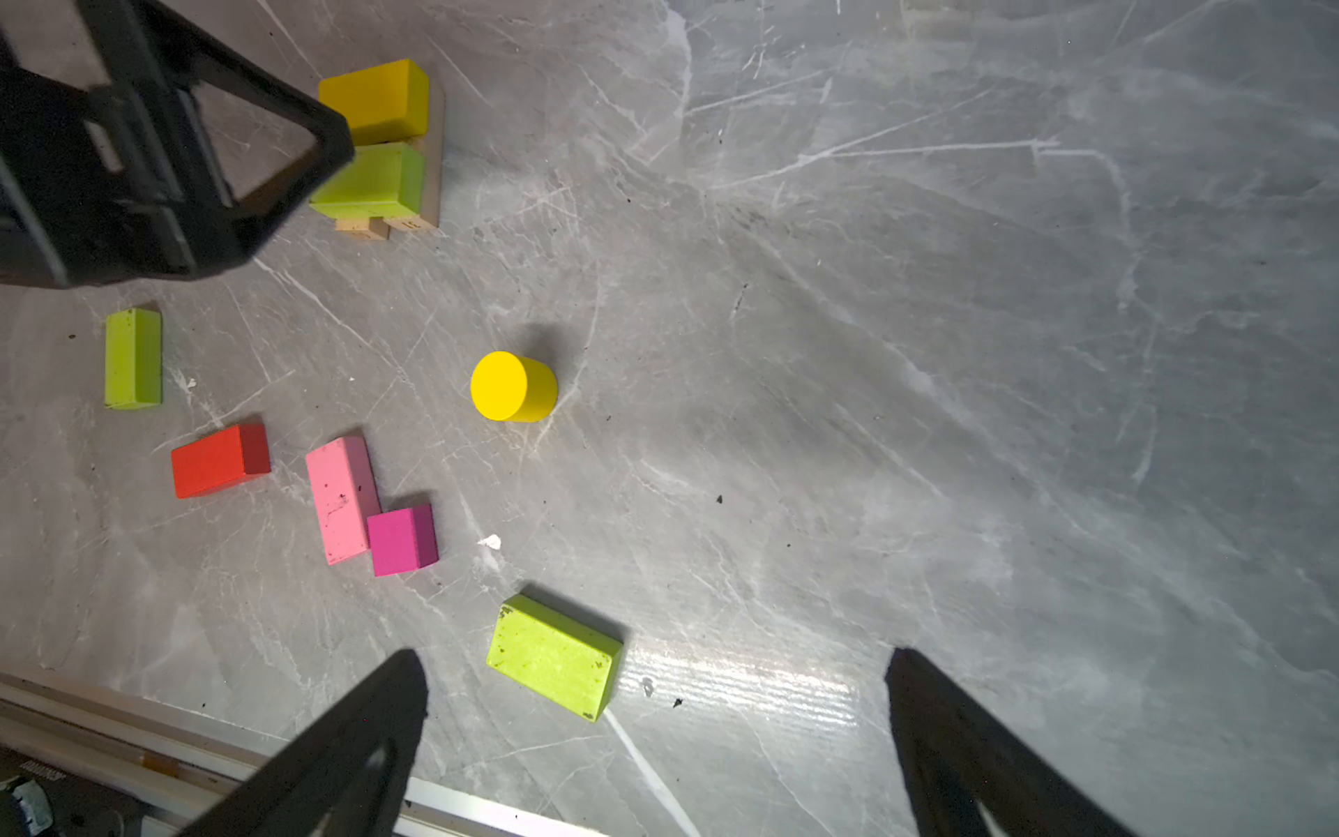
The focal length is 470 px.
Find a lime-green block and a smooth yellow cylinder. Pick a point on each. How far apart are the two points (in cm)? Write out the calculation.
Lime-green block: pixel (555, 655), depth ≈ 21.7 cm
Smooth yellow cylinder: pixel (513, 385), depth ≈ 21.3 cm
Difference across the image ≈ 11.8 cm
Depth difference = 21.7 - 21.3 = 0.4 cm
Straight-line distance = sqrt(difference across the image^2 + depth difference^2) = sqrt(11.8^2 + 0.4^2) = 11.8 cm
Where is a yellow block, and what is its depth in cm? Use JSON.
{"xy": [379, 97], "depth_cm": 24.5}
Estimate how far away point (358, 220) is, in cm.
26.3
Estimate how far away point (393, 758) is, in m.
0.085
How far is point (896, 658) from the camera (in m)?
0.091
